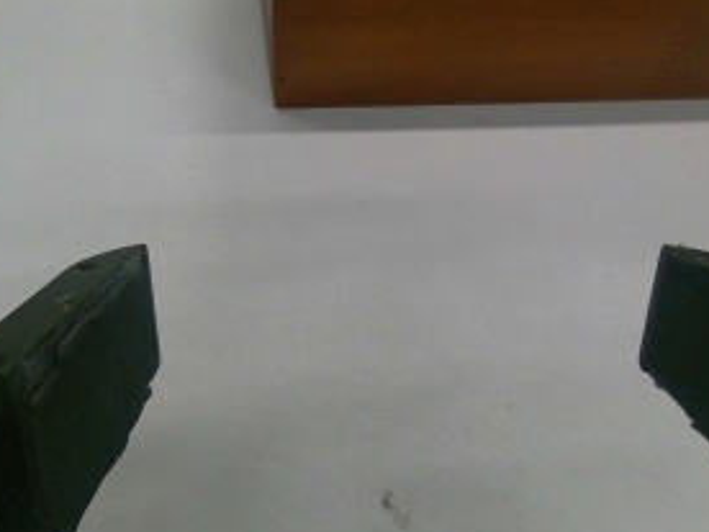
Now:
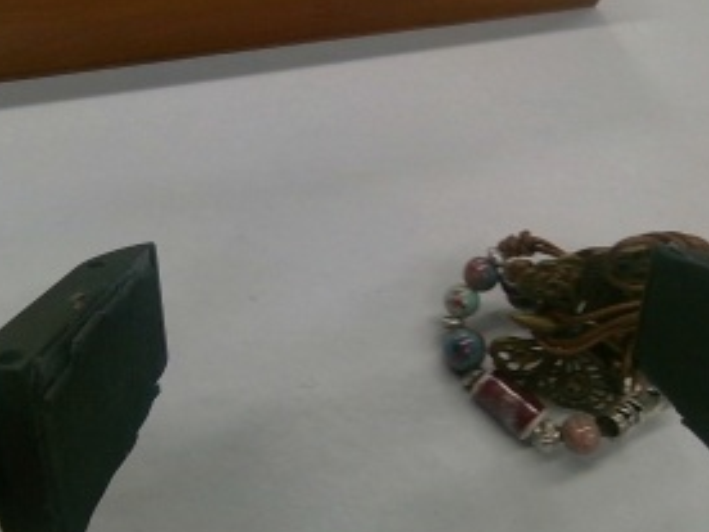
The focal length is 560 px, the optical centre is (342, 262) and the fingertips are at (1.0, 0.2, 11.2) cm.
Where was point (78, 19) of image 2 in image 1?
[461, 61]
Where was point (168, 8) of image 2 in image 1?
[536, 59]
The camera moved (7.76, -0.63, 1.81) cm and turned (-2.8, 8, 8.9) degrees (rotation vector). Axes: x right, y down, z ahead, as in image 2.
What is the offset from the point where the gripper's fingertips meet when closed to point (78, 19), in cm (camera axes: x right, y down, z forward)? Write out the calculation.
Same point in image 1: (461, 61)
Lens distortion: small
Without the rotation = (461, 61) rotated by (2.8, -8, -8.9) degrees = (348, 23)
Disparity in x = 348 - 78 = 270 px
Pixels from centre = 348 - 342 = 6 px
Depth = (focal length * move right - pixels from centre * move ahead) / disparity = (560 * 7.76 - 6 * 1.81) / 270 = (4345.6 - 10.86) / 270 = 4334.74 / 270 = 16.1 cm
Right of the camera ≈ -7.7 cm
Down from the camera ≈ -7.1 cm
Offset = (right, down, depth) - fingertips = (-7.7, -7.1, 16.1) - (1.0, 0.2, 11.2) = (-8.7, -7.3, 4.9) cm
Between the fingers? no
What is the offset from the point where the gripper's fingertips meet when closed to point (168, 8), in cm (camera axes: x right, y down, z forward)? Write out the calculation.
Same point in image 1: (536, 59)
Lens distortion: small
Without the rotation = (536, 59) rotated by (2.8, -8, -8.9) degrees = (420, 14)
Disparity in x = 420 - 168 = 252 px
Pixels from centre = 420 - 342 = 78 px
Depth = (focal length * move right - pixels from centre * move ahead) / disparity = (560 * 7.76 - 78 * 1.81) / 252 = (4345.6 - 141.18) / 252 = 4204.42 / 252 = 16.7 cm
Right of the camera = (x - centre x) * depth / focal length = (168 - 342) * 16.7 / 560 = -5.2 cm
Down from the camera = (y - centre y) * depth / focal length = (8 - 262) * 16.7 / 560 = -7.6 cm
Offset = (right, down, depth) - fingertips = (-5.2, -7.6, 16.7) - (1.0, 0.2, 11.2) = (-6.2, -7.8, 5.5) cm
Between the fingers? no
